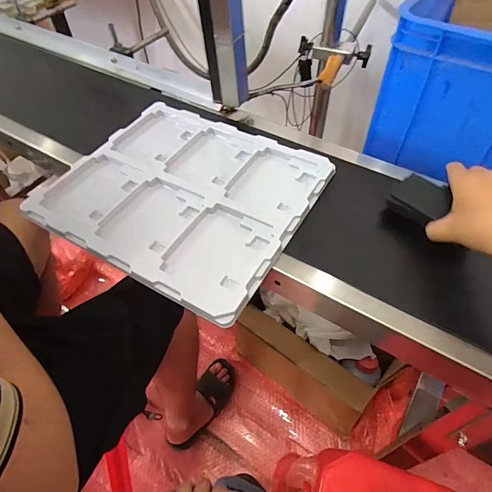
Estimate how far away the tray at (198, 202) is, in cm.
48.8
